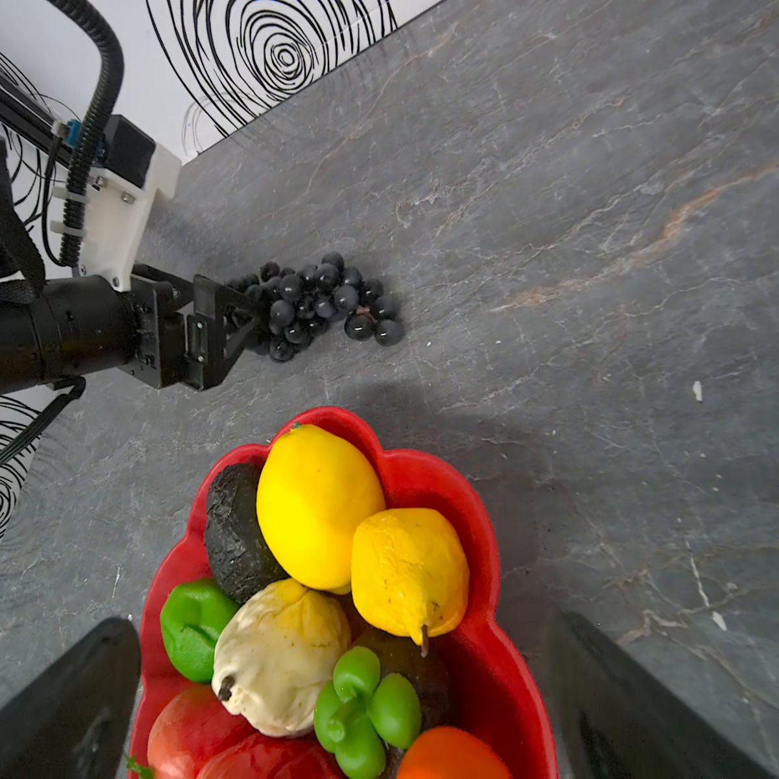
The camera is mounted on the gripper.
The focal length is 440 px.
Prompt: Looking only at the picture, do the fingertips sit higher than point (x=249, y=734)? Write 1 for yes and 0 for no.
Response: 1

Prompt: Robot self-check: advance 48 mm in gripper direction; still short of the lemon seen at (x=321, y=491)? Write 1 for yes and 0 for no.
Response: 1

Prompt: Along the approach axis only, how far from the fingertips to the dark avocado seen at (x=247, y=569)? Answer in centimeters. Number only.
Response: 11.9

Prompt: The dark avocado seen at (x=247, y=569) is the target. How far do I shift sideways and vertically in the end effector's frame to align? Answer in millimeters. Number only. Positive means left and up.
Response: [56, -112]

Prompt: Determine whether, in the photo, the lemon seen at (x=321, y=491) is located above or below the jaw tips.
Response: above

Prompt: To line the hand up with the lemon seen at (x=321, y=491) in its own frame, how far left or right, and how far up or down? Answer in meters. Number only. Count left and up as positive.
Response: [0.011, -0.054]

